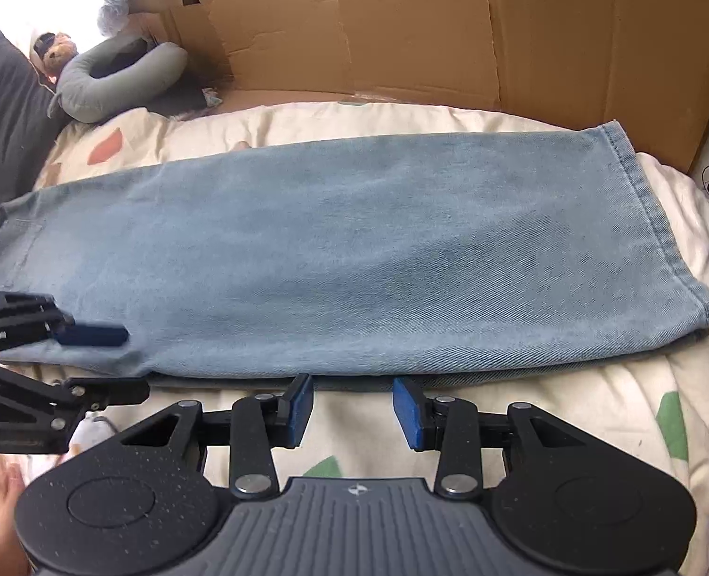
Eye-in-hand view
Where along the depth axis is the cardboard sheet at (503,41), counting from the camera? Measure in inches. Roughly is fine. 10
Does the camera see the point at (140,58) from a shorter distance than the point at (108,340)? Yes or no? no
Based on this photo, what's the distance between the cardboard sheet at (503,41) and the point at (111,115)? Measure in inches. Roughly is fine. 25
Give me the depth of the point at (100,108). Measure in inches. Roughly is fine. 18
